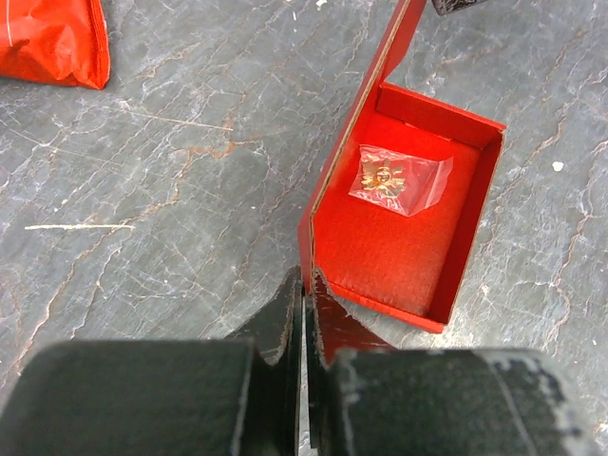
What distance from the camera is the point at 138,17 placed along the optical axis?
274 millimetres

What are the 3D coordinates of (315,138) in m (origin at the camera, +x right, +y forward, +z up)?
(0.004, 0.246, 0.060)

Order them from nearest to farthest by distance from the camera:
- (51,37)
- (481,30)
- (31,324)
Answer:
(31,324)
(51,37)
(481,30)

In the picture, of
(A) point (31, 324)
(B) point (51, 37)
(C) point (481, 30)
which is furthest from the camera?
(C) point (481, 30)

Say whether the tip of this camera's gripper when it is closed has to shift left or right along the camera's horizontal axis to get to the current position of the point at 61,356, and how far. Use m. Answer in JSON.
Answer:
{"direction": "left", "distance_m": 0.020}

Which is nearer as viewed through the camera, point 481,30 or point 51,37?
point 51,37

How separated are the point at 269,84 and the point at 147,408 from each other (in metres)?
0.26

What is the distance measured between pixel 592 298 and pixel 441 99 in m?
0.15

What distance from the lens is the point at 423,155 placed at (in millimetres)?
238

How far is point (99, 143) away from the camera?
247 millimetres

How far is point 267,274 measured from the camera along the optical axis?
0.22 m

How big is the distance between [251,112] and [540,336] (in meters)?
0.23

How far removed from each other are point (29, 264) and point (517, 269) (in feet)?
0.97

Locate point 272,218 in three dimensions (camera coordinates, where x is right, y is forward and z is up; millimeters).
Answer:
(-23, 232, 6)

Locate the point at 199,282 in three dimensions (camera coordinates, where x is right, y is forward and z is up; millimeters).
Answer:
(-66, 222, -32)

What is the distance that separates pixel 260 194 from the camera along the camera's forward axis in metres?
0.24

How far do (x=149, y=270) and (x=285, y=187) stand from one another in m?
0.10

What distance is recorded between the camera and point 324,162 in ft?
0.79

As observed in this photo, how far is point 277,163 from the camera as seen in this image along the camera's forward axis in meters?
0.24

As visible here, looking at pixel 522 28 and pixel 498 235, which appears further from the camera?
pixel 522 28

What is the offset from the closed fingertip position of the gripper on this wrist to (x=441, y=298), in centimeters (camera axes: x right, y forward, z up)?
(7.7, 6.1, -2.0)

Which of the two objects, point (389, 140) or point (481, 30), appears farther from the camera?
point (481, 30)

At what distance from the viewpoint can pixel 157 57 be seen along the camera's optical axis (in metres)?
0.26

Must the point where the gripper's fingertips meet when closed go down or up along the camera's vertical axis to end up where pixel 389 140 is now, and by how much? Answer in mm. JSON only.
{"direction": "up", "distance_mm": 77}

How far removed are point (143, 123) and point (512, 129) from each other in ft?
0.81

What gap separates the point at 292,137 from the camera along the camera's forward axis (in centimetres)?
24.7

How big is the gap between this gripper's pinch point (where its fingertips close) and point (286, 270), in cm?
7.6
